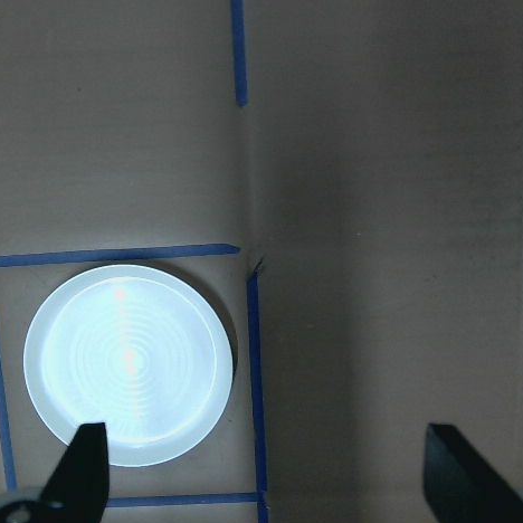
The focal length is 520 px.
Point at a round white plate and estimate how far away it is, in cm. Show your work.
Position in the image: (127, 351)
Edges: (33, 321), (225, 406)
Apparent span = sqrt((225 - 33)^2 + (406 - 321)^2) = 210 px
Real span ≈ 18.4 cm
Distance from the camera = focal length * real span / apparent span = 520 * 18.4 / 210 = 45.6 cm
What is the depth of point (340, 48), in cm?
41.8
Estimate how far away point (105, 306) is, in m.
0.451
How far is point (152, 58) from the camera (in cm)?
42.4
